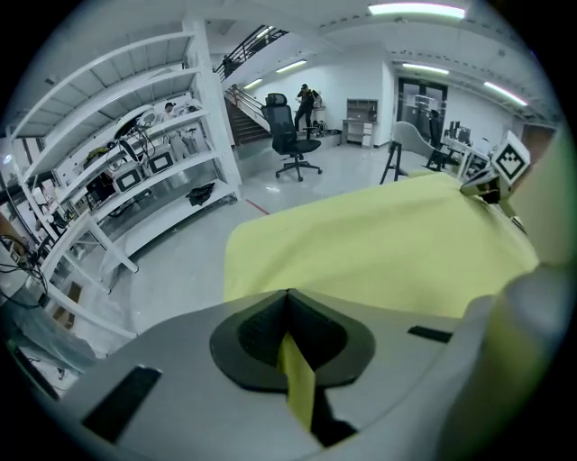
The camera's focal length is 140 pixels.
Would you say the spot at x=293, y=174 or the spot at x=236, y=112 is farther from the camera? The spot at x=236, y=112 is deeper.
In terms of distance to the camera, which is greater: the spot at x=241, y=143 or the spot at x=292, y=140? The spot at x=241, y=143 is the more distant one.
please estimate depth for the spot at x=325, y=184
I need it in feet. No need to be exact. It's 5 ft away.
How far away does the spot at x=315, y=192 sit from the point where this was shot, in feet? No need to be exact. The camera is 5 ft from the spot at x=315, y=192.
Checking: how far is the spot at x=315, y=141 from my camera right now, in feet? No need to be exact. Roughly 6 ft.
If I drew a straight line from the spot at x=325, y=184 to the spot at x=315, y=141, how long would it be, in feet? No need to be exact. Roughly 2 ft.
